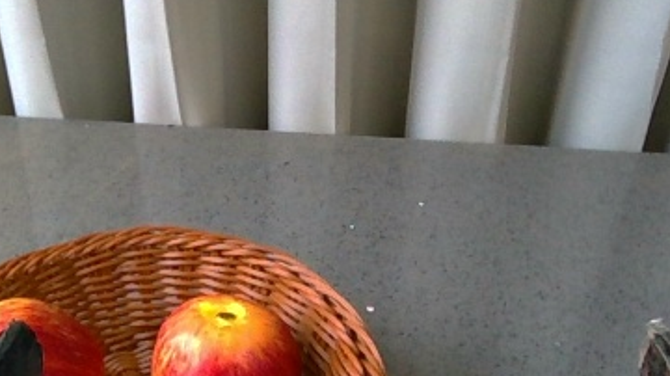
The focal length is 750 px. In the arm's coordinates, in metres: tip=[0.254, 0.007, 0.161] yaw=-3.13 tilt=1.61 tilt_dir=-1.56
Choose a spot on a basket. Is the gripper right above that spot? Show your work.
Basket: at (121, 280)
Where the gripper would land: below the picture
Error right in the picture: about -0.089 m
Error up in the picture: about 0.277 m
Picture right, in the arm's axes = (cos(yaw), sin(yaw)) = (cos(-3.13), sin(-3.13)) = (-1.000, -0.012)
Picture up, in the arm's axes = (-sin(yaw), cos(yaw)) = (0.012, -1.000)
Move = error right * picture right + error up * picture up = -0.089 * (-1.000, -0.012) + 0.277 * (0.012, -1.000) = (0.092, -0.276) m
New position = tip + move = (0.254, 0.007) + (0.092, -0.276) = (0.346, -0.269) m
Distance to move = sqrt(0.092^2 + (-0.276)^2) = 0.291 m
Lined up (within 0.02 m)? 0.291 >= 0.02, so no
